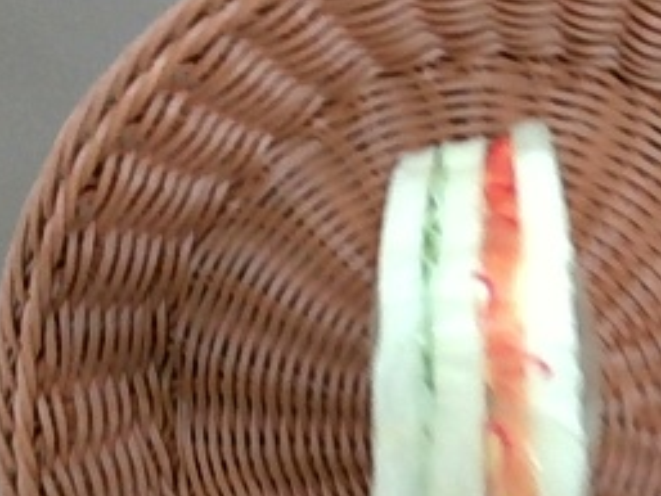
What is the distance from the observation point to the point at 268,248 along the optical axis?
0.32 m

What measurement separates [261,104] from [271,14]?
0.03 metres

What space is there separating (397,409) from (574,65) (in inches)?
5.32

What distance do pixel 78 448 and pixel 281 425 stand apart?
62 millimetres

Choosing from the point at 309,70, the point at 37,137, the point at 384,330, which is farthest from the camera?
the point at 37,137

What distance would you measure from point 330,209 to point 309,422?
0.07m

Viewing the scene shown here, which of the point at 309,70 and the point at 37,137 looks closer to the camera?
the point at 309,70

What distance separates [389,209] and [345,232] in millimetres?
48

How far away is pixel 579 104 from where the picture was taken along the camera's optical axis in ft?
0.99

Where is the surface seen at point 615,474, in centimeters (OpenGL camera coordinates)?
(8.9, -7.0, -29.9)

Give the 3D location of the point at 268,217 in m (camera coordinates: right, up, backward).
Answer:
(-0.019, 0.009, -0.324)

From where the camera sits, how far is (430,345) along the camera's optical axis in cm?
23.2

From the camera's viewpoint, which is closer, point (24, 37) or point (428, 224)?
point (428, 224)

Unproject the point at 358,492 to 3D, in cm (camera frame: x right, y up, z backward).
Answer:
(0.9, -7.9, -31.8)

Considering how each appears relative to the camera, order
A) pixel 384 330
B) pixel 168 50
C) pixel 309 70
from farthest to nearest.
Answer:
1. pixel 309 70
2. pixel 168 50
3. pixel 384 330

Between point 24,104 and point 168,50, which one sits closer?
point 168,50

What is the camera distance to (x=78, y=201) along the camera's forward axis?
294 millimetres

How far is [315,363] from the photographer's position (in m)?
0.32

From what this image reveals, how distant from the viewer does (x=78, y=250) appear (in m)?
0.30

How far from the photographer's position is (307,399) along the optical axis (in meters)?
0.32

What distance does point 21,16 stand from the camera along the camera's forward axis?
35.3 centimetres

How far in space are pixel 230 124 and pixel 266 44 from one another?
0.03 meters

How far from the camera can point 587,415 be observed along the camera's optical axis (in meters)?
0.22
